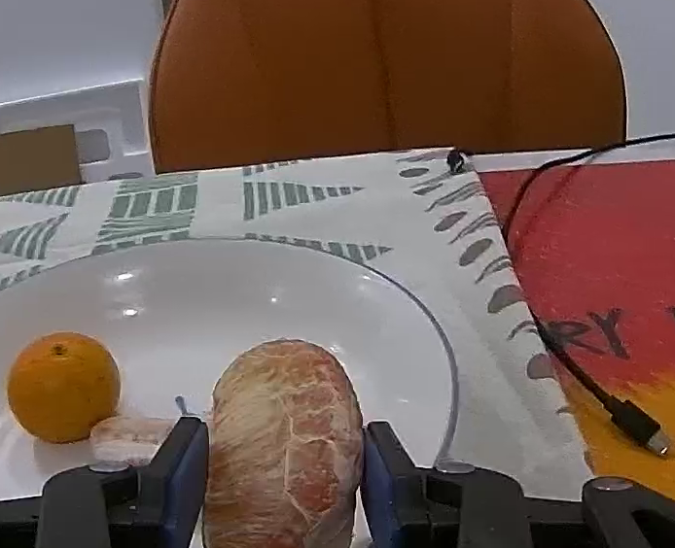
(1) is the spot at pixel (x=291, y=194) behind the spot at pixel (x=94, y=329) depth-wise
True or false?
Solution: True
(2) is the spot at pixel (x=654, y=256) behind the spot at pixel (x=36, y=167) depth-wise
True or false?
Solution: False
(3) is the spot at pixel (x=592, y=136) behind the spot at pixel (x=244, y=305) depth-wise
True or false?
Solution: True
